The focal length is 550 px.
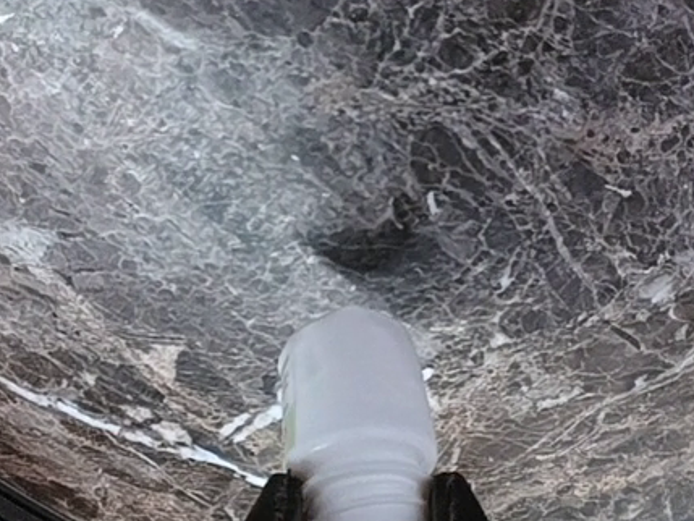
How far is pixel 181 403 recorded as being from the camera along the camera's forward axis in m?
0.17

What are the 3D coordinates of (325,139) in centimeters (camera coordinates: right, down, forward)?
(-0.5, -2.7, 12.5)

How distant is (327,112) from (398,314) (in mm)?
60

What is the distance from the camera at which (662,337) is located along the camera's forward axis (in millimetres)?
160

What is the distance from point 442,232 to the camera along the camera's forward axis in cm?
13.8

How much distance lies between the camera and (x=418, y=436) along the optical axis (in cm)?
9.8

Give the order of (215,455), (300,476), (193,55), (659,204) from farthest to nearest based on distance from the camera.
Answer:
(215,455) > (659,204) > (193,55) > (300,476)

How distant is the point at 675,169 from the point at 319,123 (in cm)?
9.4

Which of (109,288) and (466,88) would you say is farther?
(109,288)

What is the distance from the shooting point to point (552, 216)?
0.14 meters

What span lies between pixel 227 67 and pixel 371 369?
7.1 cm

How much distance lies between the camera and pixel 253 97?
0.12 meters

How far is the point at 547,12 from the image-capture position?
0.11 m

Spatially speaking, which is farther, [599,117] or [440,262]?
[440,262]

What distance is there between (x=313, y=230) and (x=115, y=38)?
6.6 centimetres

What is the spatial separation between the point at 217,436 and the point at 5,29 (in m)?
0.14

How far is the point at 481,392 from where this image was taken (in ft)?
0.55

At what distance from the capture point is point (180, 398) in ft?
0.56

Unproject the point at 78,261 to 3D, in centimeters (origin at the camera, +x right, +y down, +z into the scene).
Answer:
(-7.4, 0.1, 14.2)

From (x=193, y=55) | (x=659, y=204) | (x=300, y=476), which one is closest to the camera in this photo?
(x=300, y=476)

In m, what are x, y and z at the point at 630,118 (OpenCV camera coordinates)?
(0.070, -0.034, 0.121)

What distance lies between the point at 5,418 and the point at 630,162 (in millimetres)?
226

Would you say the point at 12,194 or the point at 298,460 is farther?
the point at 12,194
